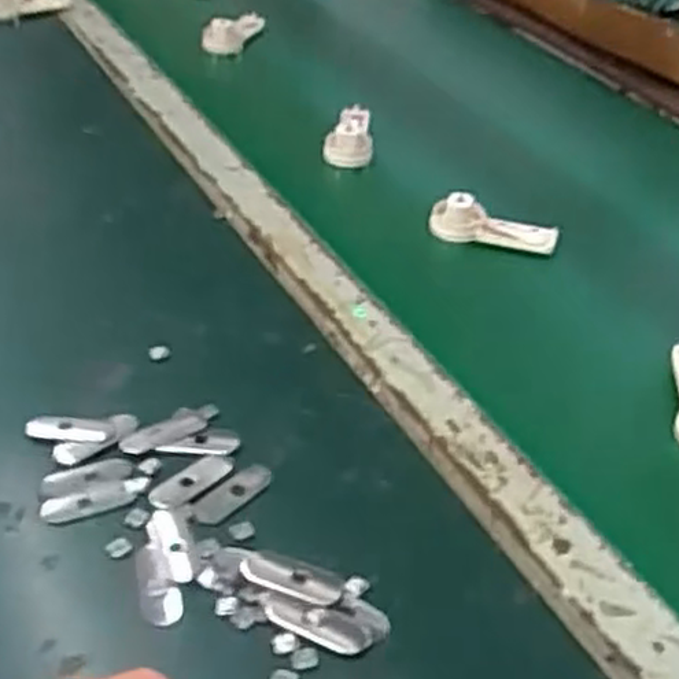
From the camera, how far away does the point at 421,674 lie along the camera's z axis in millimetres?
438

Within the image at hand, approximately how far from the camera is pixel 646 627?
457 mm

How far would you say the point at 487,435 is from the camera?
55.6cm

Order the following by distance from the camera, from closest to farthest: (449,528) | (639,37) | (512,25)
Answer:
1. (449,528)
2. (639,37)
3. (512,25)

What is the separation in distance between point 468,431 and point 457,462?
0.025 m

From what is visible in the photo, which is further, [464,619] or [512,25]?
[512,25]

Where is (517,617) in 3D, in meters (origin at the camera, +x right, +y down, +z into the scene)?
(0.085, 0.133, 0.460)

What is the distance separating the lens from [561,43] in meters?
1.018

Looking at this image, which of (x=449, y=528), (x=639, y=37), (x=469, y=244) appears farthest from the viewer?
(x=639, y=37)

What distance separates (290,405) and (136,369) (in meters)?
0.106

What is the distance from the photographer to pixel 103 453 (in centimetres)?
54.1

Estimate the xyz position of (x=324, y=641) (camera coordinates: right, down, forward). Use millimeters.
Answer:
(-7, 141, 449)

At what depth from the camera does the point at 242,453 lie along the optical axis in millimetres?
543

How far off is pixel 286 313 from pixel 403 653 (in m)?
0.267

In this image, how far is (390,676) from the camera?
0.437m

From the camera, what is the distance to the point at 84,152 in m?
0.858

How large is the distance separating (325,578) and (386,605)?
3.3 cm

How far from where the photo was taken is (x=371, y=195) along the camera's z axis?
0.804 metres

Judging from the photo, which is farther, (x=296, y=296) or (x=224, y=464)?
(x=296, y=296)

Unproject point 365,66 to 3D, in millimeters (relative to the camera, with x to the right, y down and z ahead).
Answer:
(29, -301, 1086)

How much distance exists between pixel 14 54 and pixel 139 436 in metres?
0.615

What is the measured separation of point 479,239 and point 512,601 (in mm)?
328

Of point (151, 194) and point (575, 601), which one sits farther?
point (151, 194)
